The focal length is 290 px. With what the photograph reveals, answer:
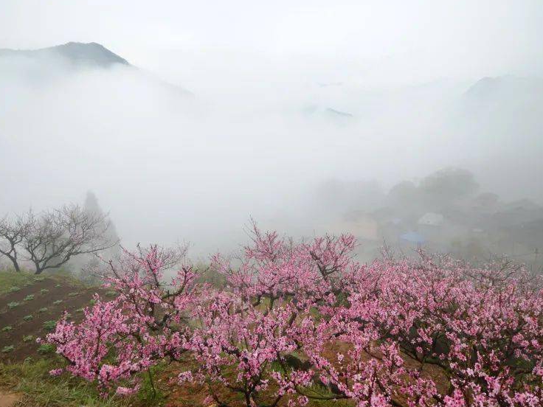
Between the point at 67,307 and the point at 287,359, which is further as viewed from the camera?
the point at 67,307

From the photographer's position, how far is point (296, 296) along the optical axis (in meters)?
15.0

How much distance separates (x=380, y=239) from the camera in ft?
223

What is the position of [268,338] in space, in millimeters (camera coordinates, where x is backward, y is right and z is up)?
(-7537, -21, -3661)

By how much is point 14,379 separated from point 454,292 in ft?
52.6

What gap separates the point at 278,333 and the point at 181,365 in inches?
213

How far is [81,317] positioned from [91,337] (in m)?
10.3

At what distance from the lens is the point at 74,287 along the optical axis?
23996 millimetres

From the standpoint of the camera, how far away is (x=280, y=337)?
7.63 m

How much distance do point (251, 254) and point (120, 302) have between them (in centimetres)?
1016

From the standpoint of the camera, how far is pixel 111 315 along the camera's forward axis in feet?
32.1

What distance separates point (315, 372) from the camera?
9.32 m

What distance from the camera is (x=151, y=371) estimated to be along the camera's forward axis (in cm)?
1096

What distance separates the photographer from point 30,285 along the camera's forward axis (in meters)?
24.6

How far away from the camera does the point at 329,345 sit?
41.6ft

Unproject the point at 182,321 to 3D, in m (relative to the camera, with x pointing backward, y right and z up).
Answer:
(-15.21, -4.60, -6.40)

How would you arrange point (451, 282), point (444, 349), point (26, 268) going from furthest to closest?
point (26, 268), point (451, 282), point (444, 349)

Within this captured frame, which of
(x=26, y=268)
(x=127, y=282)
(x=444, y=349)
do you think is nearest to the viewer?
(x=127, y=282)

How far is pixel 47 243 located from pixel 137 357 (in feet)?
94.8

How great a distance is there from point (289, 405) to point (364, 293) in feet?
18.6

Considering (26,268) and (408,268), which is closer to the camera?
(408,268)

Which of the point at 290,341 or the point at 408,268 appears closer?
the point at 290,341

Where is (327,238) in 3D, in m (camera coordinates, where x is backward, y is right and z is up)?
(-16.57, 3.38, -2.20)
